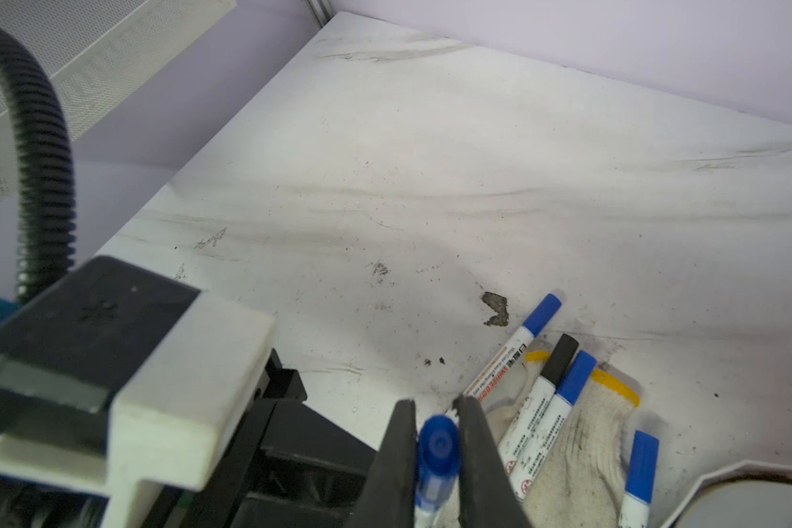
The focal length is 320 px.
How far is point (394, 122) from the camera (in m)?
0.418
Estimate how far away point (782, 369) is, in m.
0.212
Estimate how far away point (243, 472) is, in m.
0.115
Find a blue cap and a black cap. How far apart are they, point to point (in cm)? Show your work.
Blue cap: pixel (641, 475), depth: about 19.5 cm
Black cap: pixel (558, 364), depth: about 22.9 cm
Offset in the image plane: about 6.2 cm
Depth offset = 22.9 - 19.5 = 3.4 cm
Straight-line distance = sqrt(offset in the image plane^2 + depth offset^2) = sqrt(6.2^2 + 3.4^2) = 7.1 cm
